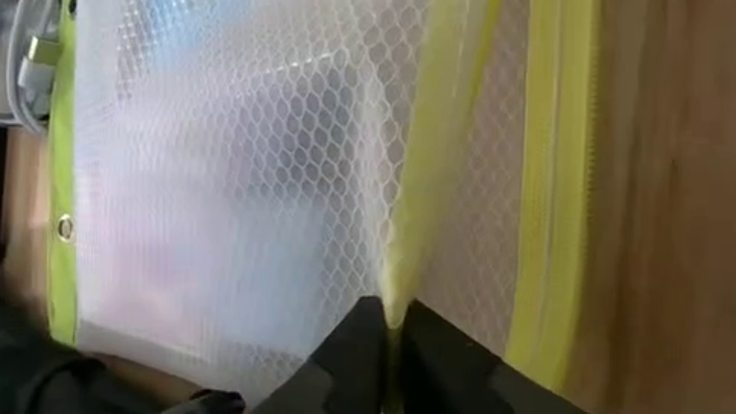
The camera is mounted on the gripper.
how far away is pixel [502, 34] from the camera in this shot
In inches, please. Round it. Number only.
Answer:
5
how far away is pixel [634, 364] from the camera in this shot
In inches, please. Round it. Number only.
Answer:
4
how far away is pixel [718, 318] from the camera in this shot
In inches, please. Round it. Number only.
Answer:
4
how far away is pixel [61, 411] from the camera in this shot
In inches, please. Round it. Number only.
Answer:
7
